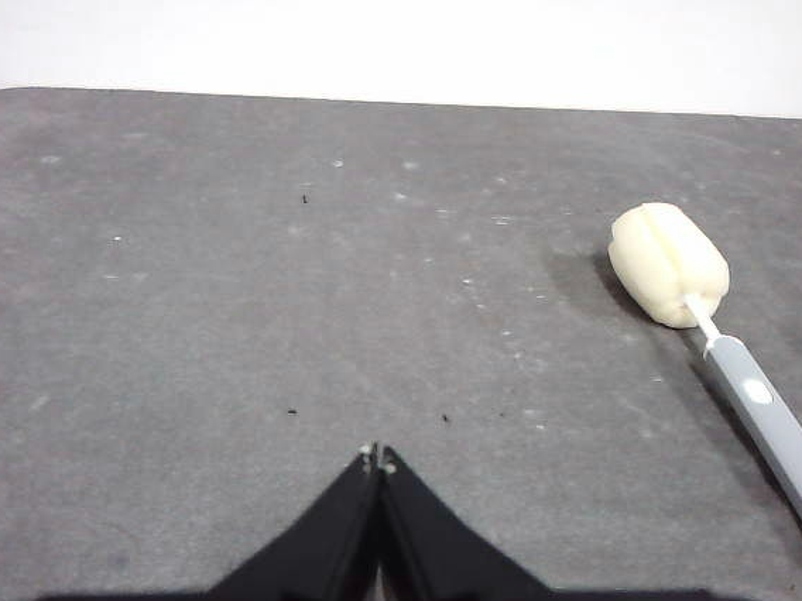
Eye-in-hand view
Which sits closer to the frame's right border: the grey handle at pixel (x=792, y=454) or the cream sponge at pixel (x=664, y=257)?
the grey handle
If the cream sponge at pixel (x=664, y=257) tows the grey handle at pixel (x=792, y=454) behind it, which way is the pair heading in the image, left or right?
left
